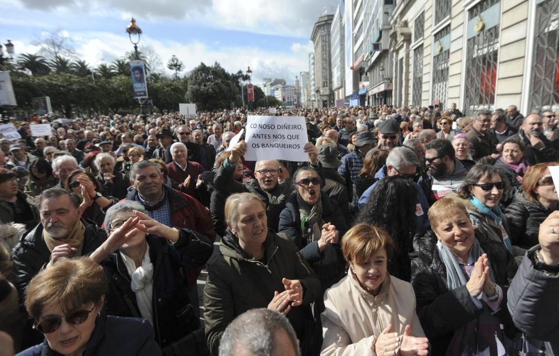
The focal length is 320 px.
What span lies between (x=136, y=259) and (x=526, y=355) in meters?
2.60

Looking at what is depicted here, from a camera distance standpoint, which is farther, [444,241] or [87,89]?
[87,89]

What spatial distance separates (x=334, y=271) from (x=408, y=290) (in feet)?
2.40

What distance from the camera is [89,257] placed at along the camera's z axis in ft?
6.53

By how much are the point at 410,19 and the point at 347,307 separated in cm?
2749

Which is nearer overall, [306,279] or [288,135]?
[306,279]

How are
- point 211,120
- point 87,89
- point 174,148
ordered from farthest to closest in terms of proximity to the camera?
1. point 87,89
2. point 211,120
3. point 174,148

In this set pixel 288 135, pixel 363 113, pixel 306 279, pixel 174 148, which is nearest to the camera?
pixel 306 279

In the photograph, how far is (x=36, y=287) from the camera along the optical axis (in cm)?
157

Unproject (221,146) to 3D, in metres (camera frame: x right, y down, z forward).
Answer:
(-1.15, -0.62, 6.35)

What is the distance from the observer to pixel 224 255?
85.5 inches

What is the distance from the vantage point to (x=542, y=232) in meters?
1.52

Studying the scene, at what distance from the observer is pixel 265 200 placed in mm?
3430

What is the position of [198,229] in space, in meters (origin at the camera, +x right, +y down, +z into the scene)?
(-0.84, 0.53, 3.32)

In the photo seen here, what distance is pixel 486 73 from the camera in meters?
12.7

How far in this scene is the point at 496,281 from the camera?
208 centimetres

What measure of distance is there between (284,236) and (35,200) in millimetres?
2670

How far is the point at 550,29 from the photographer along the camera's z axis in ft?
28.7

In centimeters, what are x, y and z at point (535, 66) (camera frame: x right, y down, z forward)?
(764, -333, 955)

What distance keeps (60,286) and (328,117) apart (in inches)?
374

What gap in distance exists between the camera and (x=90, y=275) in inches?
66.7

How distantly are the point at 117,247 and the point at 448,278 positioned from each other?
84.5 inches

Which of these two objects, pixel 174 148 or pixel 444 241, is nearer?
pixel 444 241
